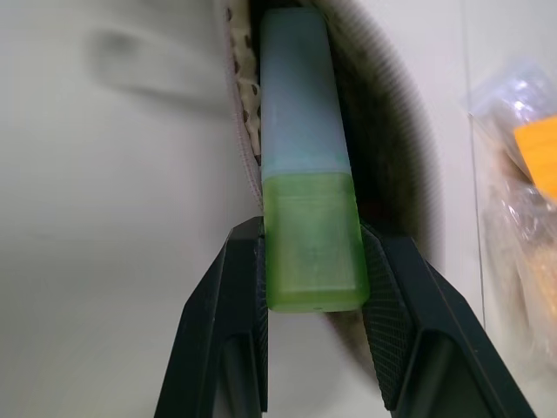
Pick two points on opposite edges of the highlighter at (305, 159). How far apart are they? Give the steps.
Actual size: about 2.4 cm
Opposite edges: (261, 162), (348, 158)
Size in pixels = sqrt((348 - 261)^2 + (162 - 158)^2) = 87 px
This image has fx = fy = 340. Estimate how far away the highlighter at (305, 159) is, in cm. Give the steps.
Distance from the camera = focal length * actual size / size in pixels = 340 * 2.4 / 87 = 9.4 cm
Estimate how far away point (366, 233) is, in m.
0.081
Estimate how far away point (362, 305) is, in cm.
7.8
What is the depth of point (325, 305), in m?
0.077
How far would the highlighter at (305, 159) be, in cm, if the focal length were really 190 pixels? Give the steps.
Distance from the camera = focal length * actual size / size in pixels = 190 * 2.4 / 87 = 5.2 cm
